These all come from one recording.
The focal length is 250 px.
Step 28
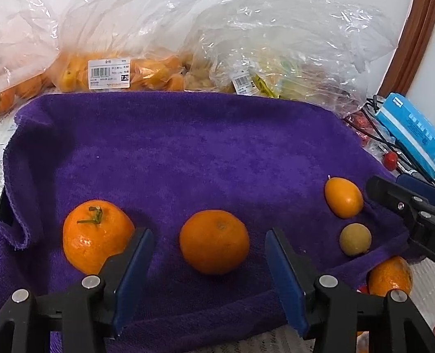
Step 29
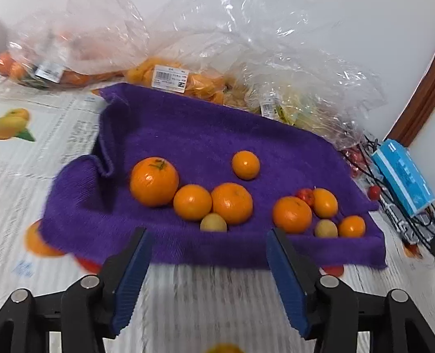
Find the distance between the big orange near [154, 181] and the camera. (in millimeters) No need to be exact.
204 mm

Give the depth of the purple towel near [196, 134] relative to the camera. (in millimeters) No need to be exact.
332 mm

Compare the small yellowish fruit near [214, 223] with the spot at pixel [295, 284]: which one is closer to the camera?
The spot at pixel [295, 284]

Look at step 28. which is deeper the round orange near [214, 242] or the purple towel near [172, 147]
The purple towel

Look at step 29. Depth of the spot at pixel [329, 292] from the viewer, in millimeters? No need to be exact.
70 mm

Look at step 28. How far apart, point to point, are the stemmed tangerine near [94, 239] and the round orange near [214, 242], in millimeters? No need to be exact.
64 mm

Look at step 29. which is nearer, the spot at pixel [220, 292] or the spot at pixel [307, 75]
The spot at pixel [220, 292]

